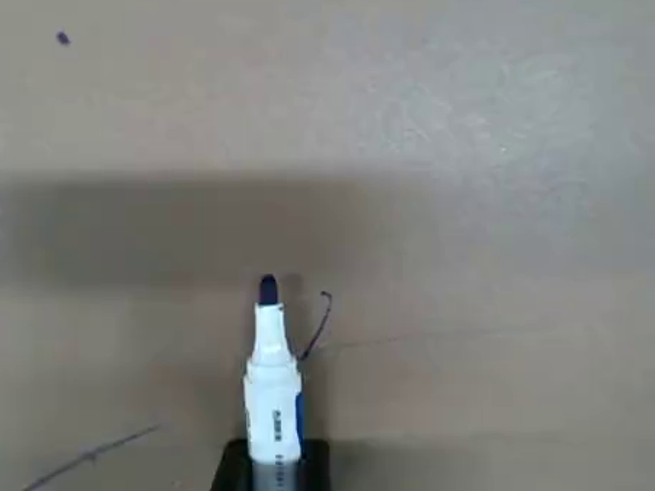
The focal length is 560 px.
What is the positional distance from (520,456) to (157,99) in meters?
0.137

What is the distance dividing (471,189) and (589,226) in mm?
32

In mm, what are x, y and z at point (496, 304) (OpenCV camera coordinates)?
(45, 16, 149)

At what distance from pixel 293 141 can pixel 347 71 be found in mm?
22

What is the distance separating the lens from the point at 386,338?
0.492 feet

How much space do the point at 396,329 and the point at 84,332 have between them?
84 mm

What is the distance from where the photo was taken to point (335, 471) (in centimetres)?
15.4

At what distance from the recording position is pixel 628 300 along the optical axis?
14.9cm

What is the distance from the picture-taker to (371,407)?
15.2 centimetres

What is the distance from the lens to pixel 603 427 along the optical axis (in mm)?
153

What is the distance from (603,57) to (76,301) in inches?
5.89

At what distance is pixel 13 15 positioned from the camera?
140mm

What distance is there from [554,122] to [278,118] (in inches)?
2.74

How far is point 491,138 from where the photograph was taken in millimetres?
144

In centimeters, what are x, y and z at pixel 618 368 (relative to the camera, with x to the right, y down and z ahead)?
(7.8, 3.3, 15.2)

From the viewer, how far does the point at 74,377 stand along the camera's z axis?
151 millimetres

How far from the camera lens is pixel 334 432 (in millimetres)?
153

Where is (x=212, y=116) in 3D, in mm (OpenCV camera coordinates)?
(-29, -33, 143)
